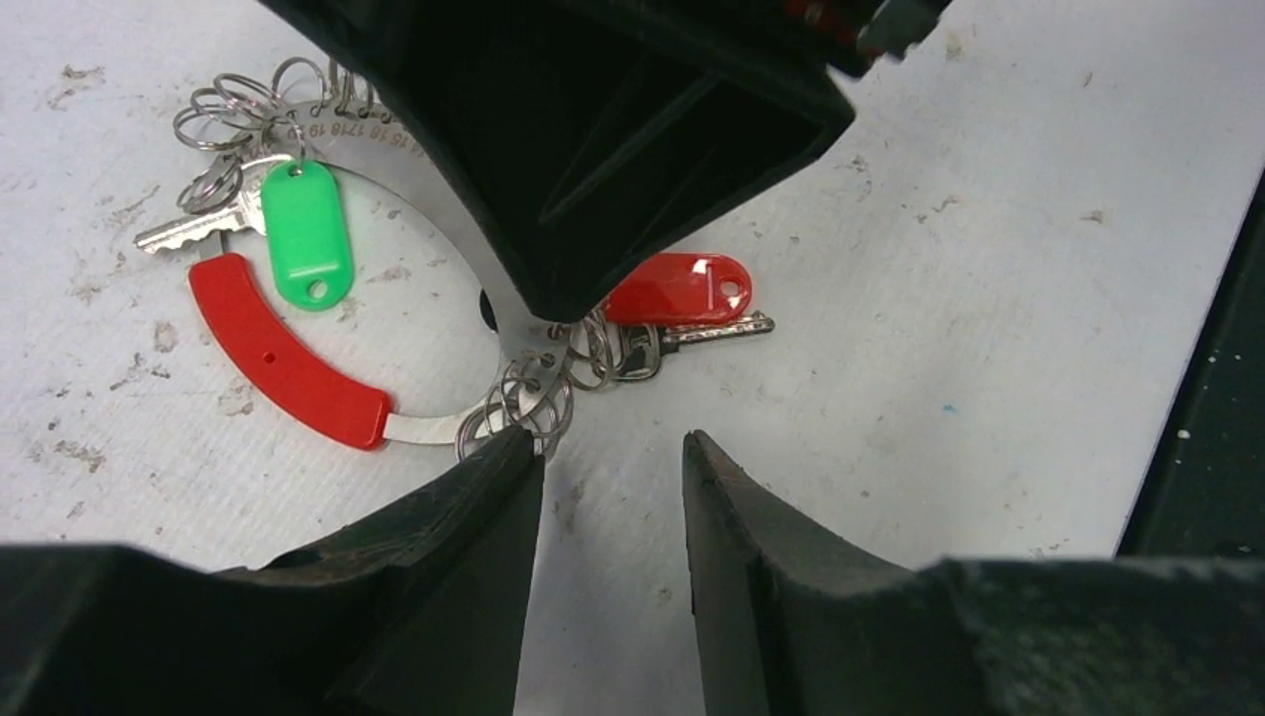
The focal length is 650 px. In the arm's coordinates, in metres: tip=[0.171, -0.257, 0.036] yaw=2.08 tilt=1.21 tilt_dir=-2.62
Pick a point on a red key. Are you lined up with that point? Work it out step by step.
Red key: pixel (686, 290)
Where the gripper would land if lowered straight down: (612, 460)
Gap right in the image ≈ 0.020 m
Gap up in the image ≈ 0.048 m
Image right, in the arm's axes = (cos(yaw), sin(yaw)) = (cos(2.08), sin(2.08)) = (-0.487, 0.873)
Image up, in the arm's axes = (-sin(yaw), cos(yaw)) = (-0.873, -0.487)
Move = gap right * image right + gap up * image up = 0.020 * (-0.487, 0.873) + 0.048 * (-0.873, -0.487) = (-0.052, -0.006) m
New position = tip + move = (0.171, -0.257) + (-0.052, -0.006) = (0.119, -0.263) m
Length of the move = sqrt((-0.052)^2 + (-0.006)^2) = 0.052 m
Lined up (within 0.02 m)? 0.052 >= 0.02, so no
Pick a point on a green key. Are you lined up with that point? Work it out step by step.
Green key: pixel (309, 246)
Where the gripper would land if lowered straight down: (612, 460)
Gap right in the image ≈ -0.091 m
Gap up in the image ≈ 0.062 m
Image right, in the arm's axes = (cos(yaw), sin(yaw)) = (cos(2.08), sin(2.08)) = (-0.487, 0.873)
Image up, in the arm's axes = (-sin(yaw), cos(yaw)) = (-0.873, -0.487)
Move = gap right * image right + gap up * image up = -0.091 * (-0.487, 0.873) + 0.062 * (-0.873, -0.487) = (-0.010, -0.110) m
New position = tip + move = (0.171, -0.257) + (-0.010, -0.110) = (0.161, -0.367) m
Length of the move = sqrt((-0.010)^2 + (-0.110)^2) = 0.110 m
Lined up (within 0.02 m)? 0.110 >= 0.02, so no
